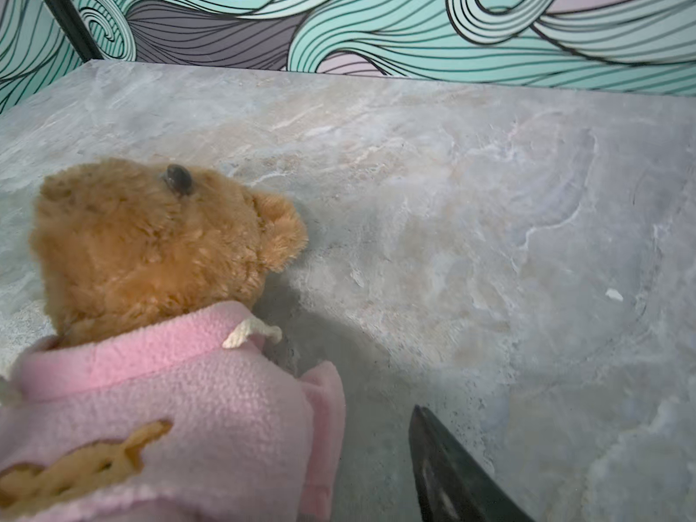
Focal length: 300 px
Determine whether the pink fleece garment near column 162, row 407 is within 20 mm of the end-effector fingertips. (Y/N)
N
